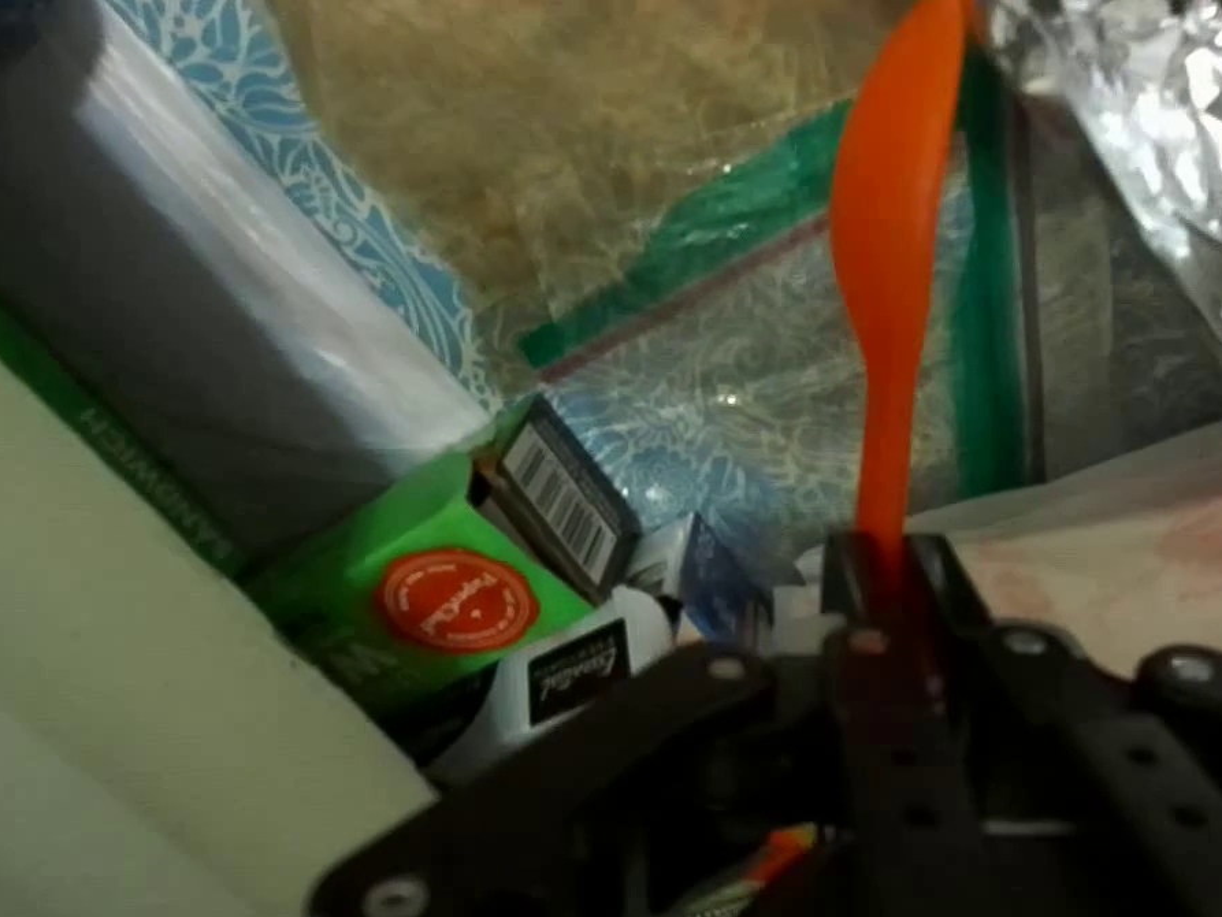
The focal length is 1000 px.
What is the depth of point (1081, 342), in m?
0.241
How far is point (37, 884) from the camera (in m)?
0.124
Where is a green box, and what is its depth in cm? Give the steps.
Position in the image: (411, 593)
Edge pixels: (362, 511), (469, 674)
Size in pixels = √((469 − 362)² + (674 − 511)²) = 195 px
Real size ≈ 4.8 cm
Depth = focal length × real size ÷ size in pixels = 1000 × 4.8 ÷ 195 = 24.6 cm
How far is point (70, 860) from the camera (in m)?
0.130
